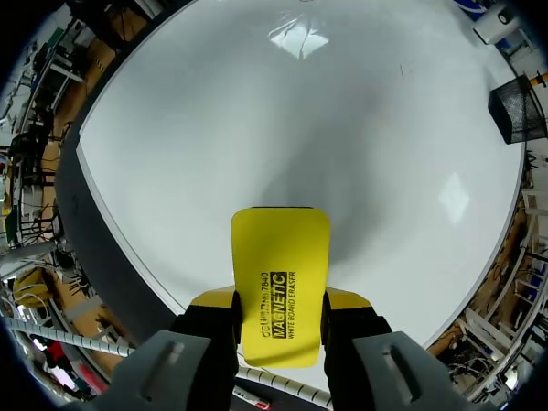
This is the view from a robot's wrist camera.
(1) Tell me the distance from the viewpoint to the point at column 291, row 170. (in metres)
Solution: Estimated at 0.146 metres.
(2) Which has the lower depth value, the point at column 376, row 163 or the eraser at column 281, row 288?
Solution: The closer one is the eraser at column 281, row 288.
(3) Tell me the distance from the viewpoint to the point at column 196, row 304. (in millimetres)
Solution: Its depth is about 76 millimetres.
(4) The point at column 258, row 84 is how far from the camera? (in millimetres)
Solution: I'd say 145 millimetres.
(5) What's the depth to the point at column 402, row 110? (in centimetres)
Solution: I'd say 13.2 centimetres.
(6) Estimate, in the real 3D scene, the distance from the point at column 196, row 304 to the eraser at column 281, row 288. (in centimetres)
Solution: Approximately 4.1 centimetres.
